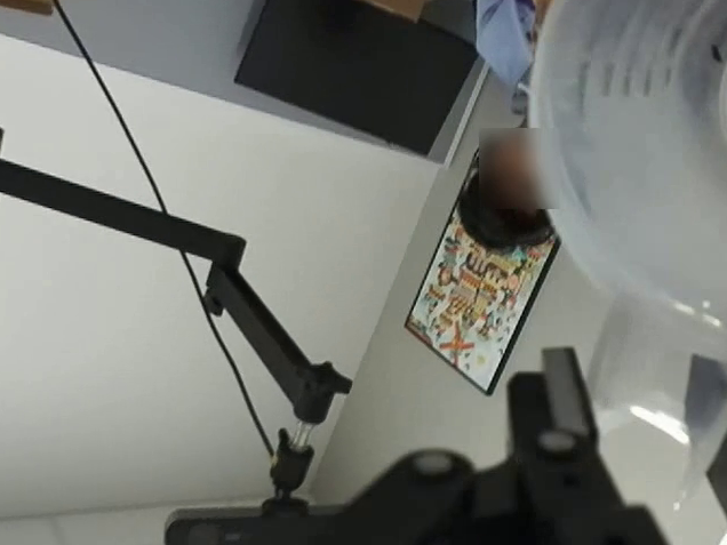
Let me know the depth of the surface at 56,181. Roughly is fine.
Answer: I'd estimate 32 inches.
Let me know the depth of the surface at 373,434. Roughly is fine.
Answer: I'd estimate 141 inches.
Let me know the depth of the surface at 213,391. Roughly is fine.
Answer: I'd estimate 124 inches.
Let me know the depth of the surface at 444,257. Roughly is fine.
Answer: I'd estimate 125 inches.
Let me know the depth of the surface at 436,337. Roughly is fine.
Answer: I'd estimate 127 inches.
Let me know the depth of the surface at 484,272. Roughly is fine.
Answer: I'd estimate 118 inches.
